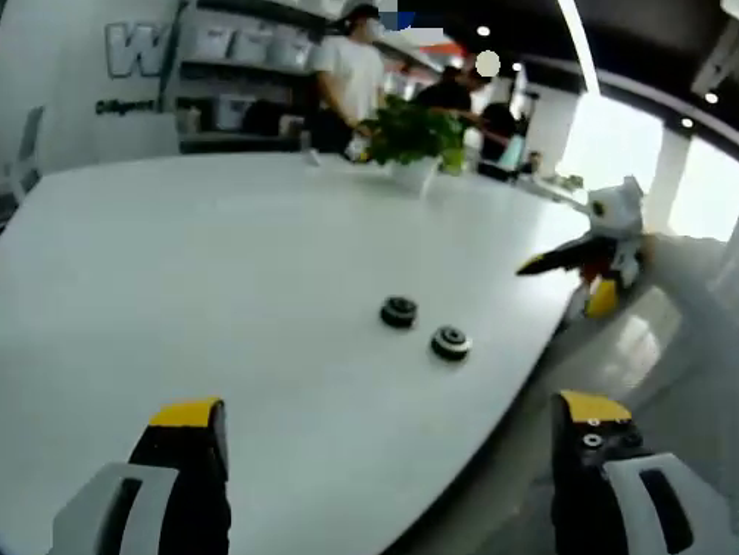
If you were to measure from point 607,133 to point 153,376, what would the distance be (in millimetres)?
5860

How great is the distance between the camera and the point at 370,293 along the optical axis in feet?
1.279

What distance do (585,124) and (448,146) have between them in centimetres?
499.9

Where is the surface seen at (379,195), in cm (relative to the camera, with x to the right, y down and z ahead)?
(2.4, -21.4, 79.3)

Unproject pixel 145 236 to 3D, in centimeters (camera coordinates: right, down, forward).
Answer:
(-31.5, -5.1, 35.3)

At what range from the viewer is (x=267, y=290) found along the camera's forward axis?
13.38 inches

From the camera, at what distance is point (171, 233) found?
1.245 feet

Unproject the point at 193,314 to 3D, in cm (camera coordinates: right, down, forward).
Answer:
(-17.3, 3.9, 27.3)

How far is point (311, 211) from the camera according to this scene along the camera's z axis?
1.890 feet

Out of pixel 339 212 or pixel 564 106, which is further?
pixel 564 106

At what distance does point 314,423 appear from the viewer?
0.218 metres

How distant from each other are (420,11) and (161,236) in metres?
3.961

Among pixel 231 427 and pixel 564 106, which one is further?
pixel 564 106

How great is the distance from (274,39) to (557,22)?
3.626 meters

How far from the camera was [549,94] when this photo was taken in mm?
4147

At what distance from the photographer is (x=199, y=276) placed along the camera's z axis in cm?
32.3

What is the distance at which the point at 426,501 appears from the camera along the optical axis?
0.584ft

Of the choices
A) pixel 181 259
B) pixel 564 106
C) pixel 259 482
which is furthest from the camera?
pixel 564 106

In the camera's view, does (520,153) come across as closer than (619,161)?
Yes

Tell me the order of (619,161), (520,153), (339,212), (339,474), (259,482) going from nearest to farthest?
1. (259,482)
2. (339,474)
3. (339,212)
4. (520,153)
5. (619,161)

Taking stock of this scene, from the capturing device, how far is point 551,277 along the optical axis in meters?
0.609

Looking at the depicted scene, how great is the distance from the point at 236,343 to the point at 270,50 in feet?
7.143

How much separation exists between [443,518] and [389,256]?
0.385 metres
